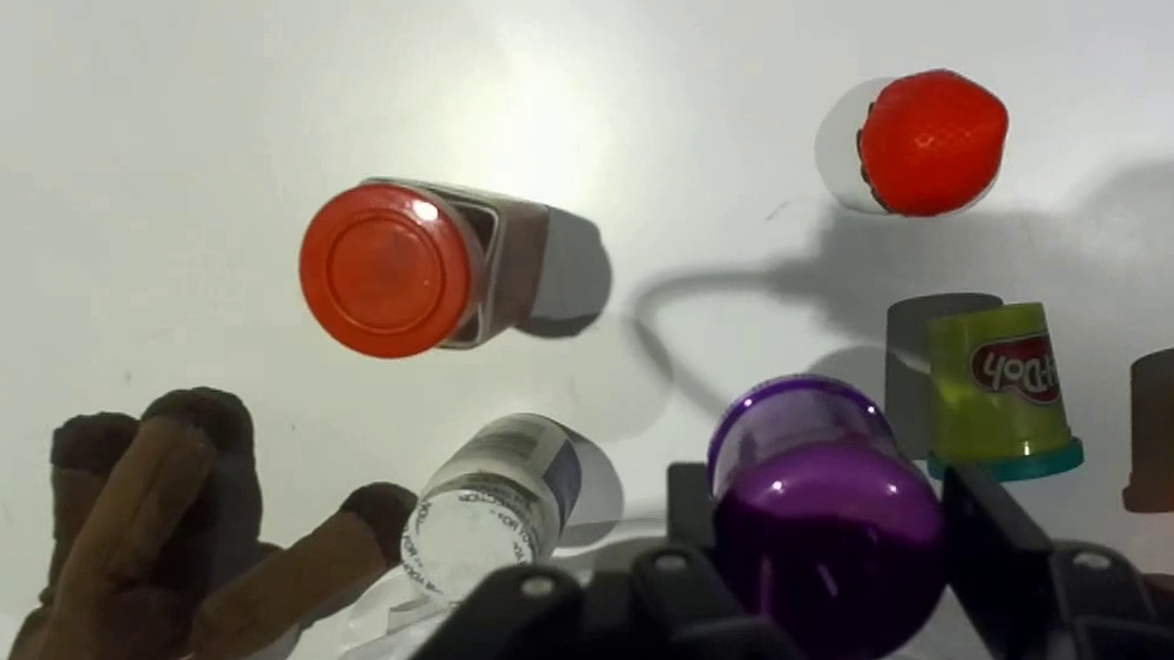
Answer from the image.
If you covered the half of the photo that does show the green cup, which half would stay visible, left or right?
left
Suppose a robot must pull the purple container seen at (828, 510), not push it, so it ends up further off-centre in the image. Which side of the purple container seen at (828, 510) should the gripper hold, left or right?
right
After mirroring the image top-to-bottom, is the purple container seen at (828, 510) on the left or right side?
right
